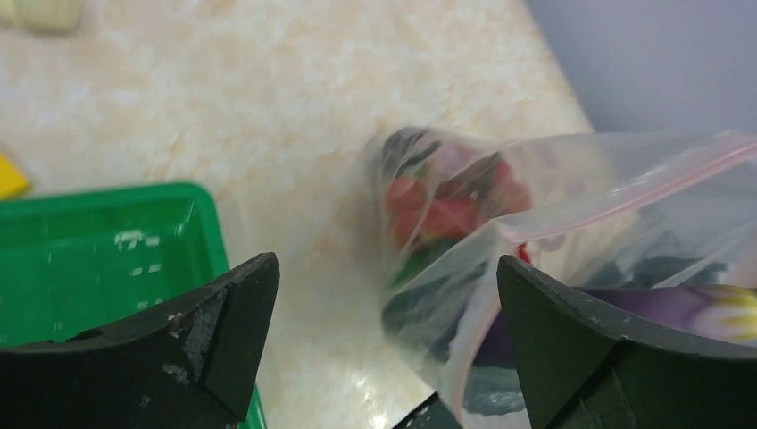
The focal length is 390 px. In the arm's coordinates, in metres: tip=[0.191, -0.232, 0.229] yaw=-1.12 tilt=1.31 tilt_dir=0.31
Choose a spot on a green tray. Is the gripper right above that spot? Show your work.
Green tray: pixel (132, 239)
Spot straight below the gripper: (265, 326)
Gap right in the image ≈ -0.108 m
Gap up in the image ≈ 0.055 m
Image right, in the arm's axes = (cos(yaw), sin(yaw)) = (cos(-1.12), sin(-1.12)) = (0.436, -0.900)
Image up, in the arm's axes = (-sin(yaw), cos(yaw)) = (0.900, 0.436)
Move = gap right × image right + gap up × image up = -0.108 × (0.436, -0.900) + 0.055 × (0.900, 0.436) = (0.002, 0.121) m
Goal = tip + move = (0.191, -0.232) + (0.002, 0.121) = (0.193, -0.111) m
Length of the move = √(0.002² + 0.121²) = 0.121 m
Lined up (within 0.02 m)? 0.121 ≥ 0.02, so no
